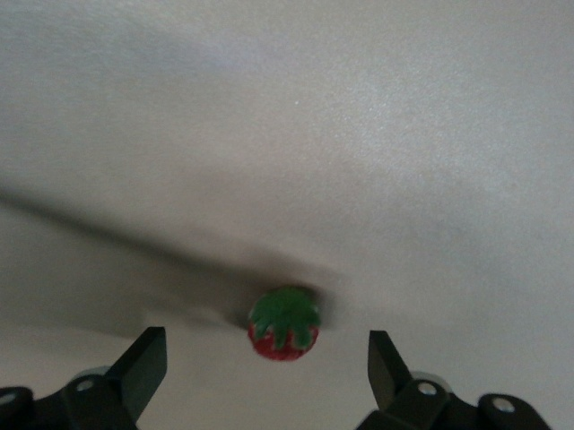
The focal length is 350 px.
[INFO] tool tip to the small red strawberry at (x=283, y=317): 3.1cm
